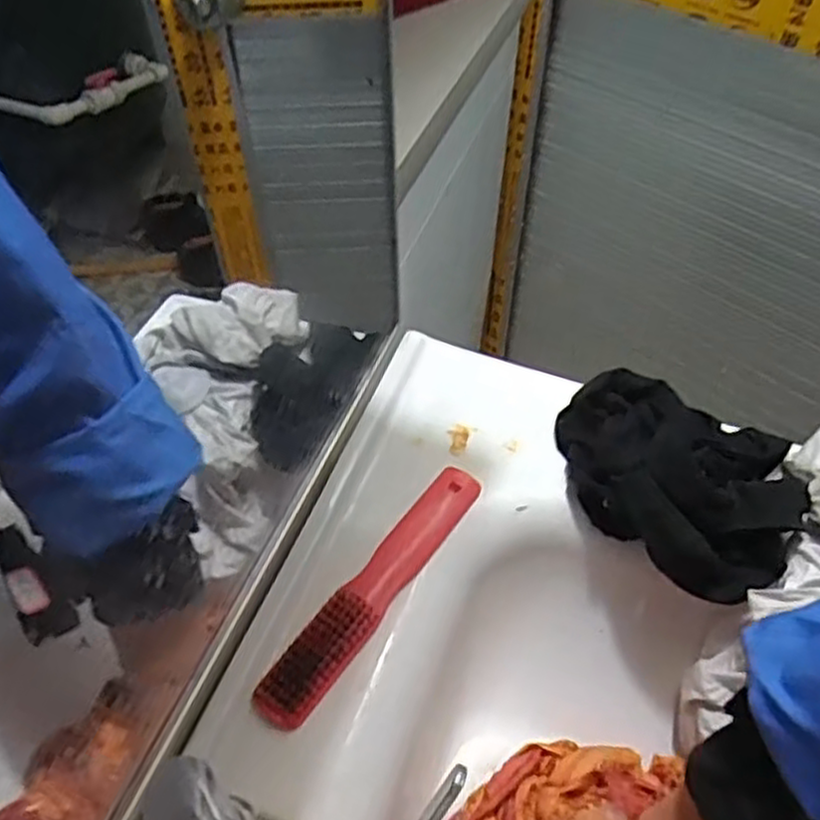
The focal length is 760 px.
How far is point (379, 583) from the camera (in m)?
0.49
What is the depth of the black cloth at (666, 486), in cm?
54.6
